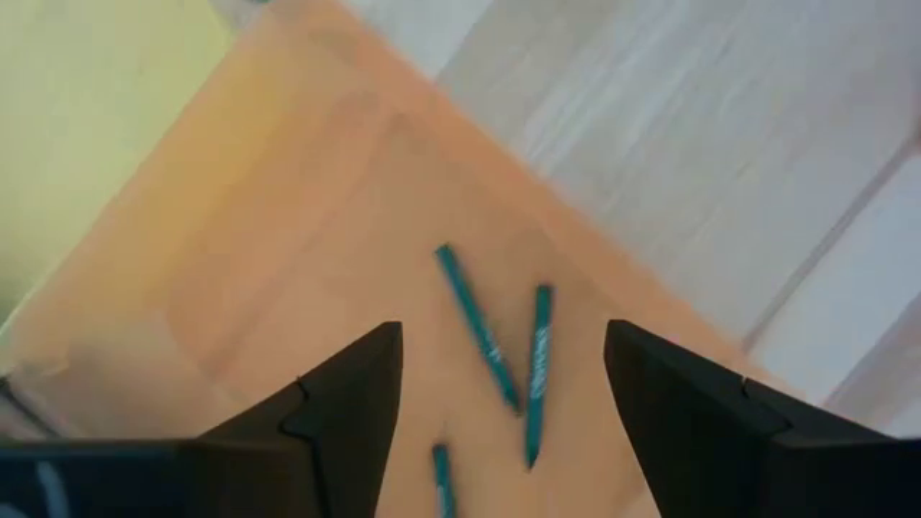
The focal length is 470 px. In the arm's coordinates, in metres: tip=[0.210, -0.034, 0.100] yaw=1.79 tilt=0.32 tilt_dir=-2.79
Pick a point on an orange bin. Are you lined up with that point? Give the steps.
Orange bin: at (261, 274)
Spot straight below the gripper: (496, 295)
Error right in the image: about -0.117 m
Error up in the image: about 0.010 m
Image right, in the arm's axes = (cos(yaw), sin(yaw)) = (cos(1.79), sin(1.79)) = (-0.217, 0.976)
Image up, in the arm's axes = (-sin(yaw), cos(yaw)) = (-0.976, -0.217)
Move = error right * image right + error up * image up = -0.117 * (-0.217, 0.976) + 0.010 * (-0.976, -0.217) = (0.016, -0.116) m
Goal = tip + move = (0.210, -0.034) + (0.016, -0.116) = (0.226, -0.150) m
Distance to move = sqrt(0.016^2 + (-0.116)^2) = 0.117 m
Lined up (within 0.02 m)? 0.117 >= 0.02, so no
